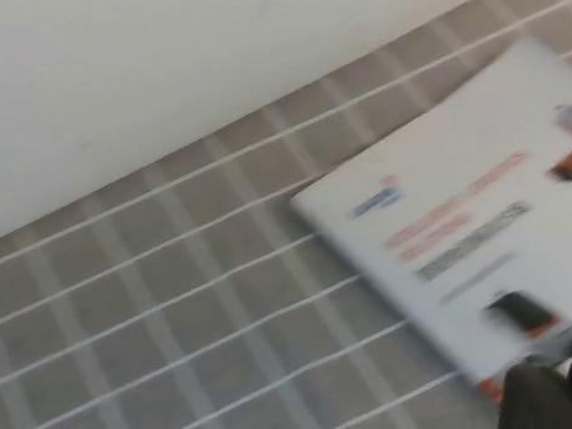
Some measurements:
The book at (517, 223) lies at a distance from the surface at (359, 422) of about 172 mm.
The surface at (227, 72) appears at a camera distance of 515 mm.
The 3D distance between the surface at (9, 101) and the surface at (274, 213) comes to 190 mm.
The distance separating the surface at (279, 291) and the surface at (543, 392) is roughly 396 mm.
